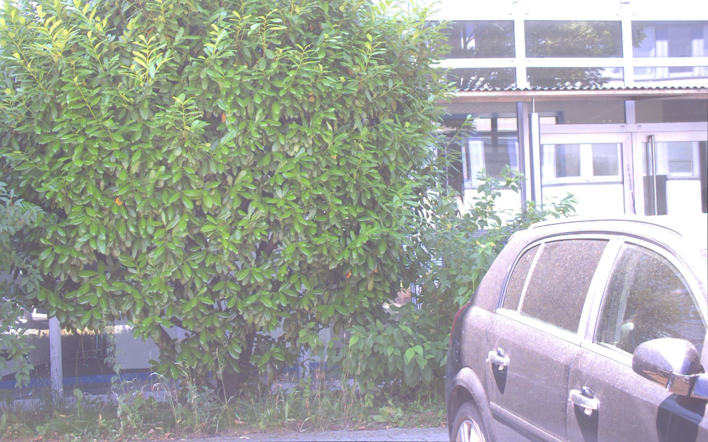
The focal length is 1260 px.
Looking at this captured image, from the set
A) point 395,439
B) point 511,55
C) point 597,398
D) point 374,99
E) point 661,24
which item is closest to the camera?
point 597,398

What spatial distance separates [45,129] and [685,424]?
5474 millimetres

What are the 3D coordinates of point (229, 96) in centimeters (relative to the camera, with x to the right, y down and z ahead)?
(-79, -78, 824)

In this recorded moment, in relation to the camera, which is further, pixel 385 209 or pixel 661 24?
pixel 661 24

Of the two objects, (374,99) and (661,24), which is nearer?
(374,99)

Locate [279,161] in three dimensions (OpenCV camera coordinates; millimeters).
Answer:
(-472, -362, 8300)

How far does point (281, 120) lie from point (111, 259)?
1408 millimetres

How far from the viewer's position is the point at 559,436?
184 inches

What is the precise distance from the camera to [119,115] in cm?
807

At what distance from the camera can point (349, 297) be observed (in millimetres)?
8989

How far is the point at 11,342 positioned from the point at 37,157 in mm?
1248

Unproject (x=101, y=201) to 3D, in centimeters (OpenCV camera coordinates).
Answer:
(-159, -10, 804)

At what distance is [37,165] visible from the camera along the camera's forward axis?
325 inches

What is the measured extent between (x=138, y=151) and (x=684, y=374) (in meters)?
4.98

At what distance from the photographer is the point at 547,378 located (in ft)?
15.9

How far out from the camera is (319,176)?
841 centimetres

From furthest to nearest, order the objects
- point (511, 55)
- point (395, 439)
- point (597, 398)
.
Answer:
point (511, 55), point (395, 439), point (597, 398)

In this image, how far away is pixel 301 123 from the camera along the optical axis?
8295mm

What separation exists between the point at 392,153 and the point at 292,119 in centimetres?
86

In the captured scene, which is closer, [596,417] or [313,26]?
[596,417]

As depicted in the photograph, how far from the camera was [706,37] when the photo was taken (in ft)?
47.7

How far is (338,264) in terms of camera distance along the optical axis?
857cm

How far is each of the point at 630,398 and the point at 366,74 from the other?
470 cm
